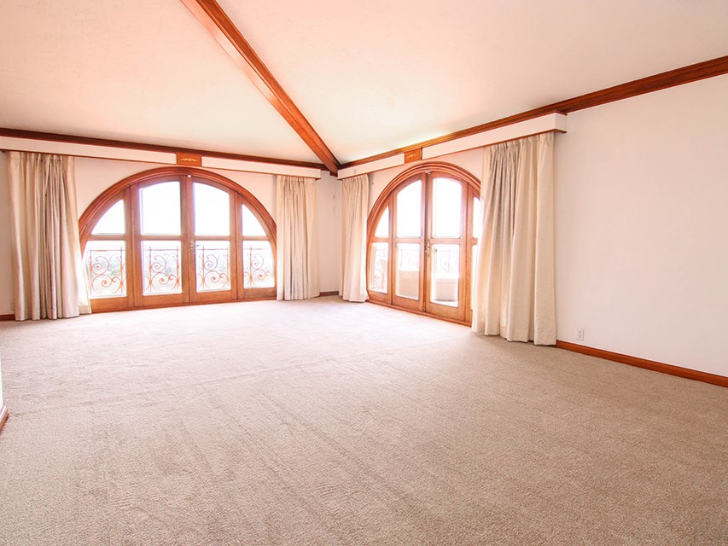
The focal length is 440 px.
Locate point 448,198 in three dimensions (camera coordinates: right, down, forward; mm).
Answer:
(1156, -1024, 6027)

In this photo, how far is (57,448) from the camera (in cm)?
236

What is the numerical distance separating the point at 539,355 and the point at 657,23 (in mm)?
2815

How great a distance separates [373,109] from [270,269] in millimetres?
3475

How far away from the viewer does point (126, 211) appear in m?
6.49

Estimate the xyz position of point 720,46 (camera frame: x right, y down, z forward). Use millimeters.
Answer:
(2566, -1631, 3182)

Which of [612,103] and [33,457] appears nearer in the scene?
[33,457]

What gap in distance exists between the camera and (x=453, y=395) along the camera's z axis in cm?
317

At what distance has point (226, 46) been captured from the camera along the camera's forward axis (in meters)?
4.58

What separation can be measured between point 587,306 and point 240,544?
3.79m

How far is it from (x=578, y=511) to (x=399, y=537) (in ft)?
2.55

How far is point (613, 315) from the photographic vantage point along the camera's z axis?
4083 mm

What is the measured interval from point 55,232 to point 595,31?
21.3 ft

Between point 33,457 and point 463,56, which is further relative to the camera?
point 463,56

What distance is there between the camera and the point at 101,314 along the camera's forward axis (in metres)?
6.18

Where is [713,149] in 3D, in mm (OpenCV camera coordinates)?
(2691, -949, 3401)

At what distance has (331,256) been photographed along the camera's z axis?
27.2 feet

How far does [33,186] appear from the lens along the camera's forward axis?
18.8 feet

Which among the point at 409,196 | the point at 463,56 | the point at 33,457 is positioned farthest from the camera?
the point at 409,196

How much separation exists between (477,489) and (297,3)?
4.08 meters

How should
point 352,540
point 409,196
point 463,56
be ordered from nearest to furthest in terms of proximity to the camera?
1. point 352,540
2. point 463,56
3. point 409,196

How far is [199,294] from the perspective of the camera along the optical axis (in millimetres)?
7107

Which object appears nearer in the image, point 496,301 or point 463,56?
point 463,56
